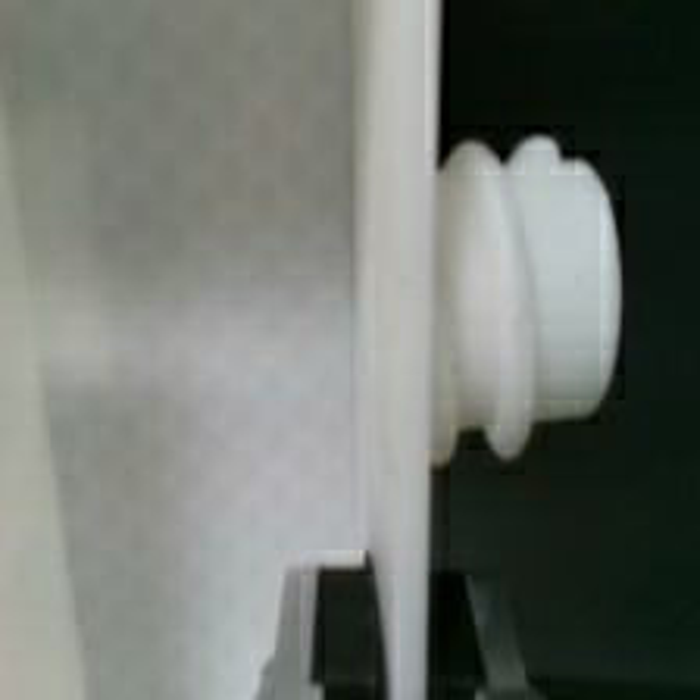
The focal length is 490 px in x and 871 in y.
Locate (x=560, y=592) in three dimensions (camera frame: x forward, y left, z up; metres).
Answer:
(0.124, -0.051, -0.035)

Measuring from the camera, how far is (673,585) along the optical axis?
0.13 meters

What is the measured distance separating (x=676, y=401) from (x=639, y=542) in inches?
0.86

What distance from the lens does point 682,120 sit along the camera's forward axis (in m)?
0.10

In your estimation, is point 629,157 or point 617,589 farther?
point 617,589

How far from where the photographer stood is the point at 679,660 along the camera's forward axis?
133 mm

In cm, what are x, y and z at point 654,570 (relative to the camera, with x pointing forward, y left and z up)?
(12.6, -7.6, -3.2)

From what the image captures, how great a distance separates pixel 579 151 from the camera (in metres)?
0.10

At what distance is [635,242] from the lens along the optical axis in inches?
4.27

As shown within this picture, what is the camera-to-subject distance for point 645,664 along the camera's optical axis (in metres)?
0.13

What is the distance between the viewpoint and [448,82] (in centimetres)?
9.7

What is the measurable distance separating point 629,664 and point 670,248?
6.3 cm

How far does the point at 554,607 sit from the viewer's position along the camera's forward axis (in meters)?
0.12

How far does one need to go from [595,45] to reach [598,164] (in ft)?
0.04

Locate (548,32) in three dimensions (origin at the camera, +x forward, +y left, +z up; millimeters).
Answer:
(98, -38, 35)

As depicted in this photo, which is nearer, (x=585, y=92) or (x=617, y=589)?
(x=585, y=92)

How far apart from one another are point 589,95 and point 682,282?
3.5 centimetres

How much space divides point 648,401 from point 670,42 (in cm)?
4.5

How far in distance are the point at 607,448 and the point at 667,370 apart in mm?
17

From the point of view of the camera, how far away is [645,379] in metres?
0.12
